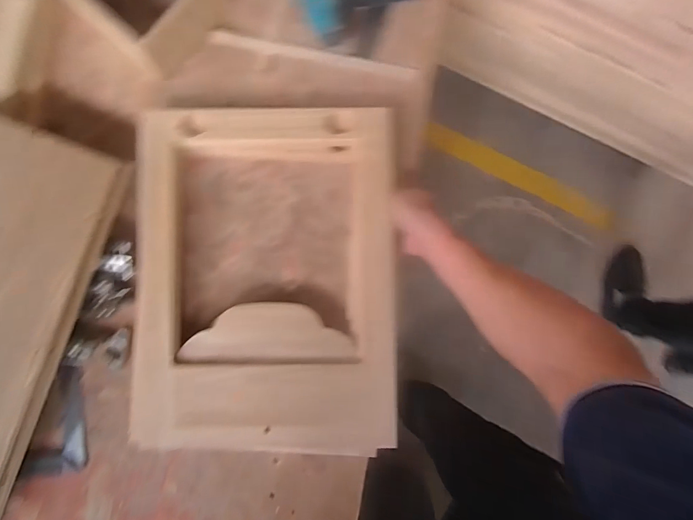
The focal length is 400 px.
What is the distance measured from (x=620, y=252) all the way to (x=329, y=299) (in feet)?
4.16

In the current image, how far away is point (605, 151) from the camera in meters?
1.43

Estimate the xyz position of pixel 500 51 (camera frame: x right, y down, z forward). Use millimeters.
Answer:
(410, -565, 1126)

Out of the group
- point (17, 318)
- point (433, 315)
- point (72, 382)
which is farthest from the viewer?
point (433, 315)

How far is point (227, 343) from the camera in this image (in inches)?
21.75

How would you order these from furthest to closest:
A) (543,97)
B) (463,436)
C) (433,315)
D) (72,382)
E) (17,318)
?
(543,97) → (433,315) → (463,436) → (72,382) → (17,318)

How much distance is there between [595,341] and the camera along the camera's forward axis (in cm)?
38.5

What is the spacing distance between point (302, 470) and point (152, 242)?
1.321 ft

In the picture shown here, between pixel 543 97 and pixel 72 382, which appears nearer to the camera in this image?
pixel 72 382

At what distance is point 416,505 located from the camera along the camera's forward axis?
0.79 metres

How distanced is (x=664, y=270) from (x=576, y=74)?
0.86 m

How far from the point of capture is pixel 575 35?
3.403 feet

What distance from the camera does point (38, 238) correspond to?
20.09 inches

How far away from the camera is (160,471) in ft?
1.84

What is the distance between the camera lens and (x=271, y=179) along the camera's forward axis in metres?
0.60

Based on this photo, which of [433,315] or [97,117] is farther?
[433,315]

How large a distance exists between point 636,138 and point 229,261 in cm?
133.6

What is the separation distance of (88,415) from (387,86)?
66.7 cm

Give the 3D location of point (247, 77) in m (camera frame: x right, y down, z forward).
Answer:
(-0.155, -0.283, 0.602)

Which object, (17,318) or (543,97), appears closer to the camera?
(17,318)

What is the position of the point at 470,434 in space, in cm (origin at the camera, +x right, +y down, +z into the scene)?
(27.0, 38.5, 91.3)

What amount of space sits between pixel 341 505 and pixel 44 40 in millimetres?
825

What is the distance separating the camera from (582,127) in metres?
1.34
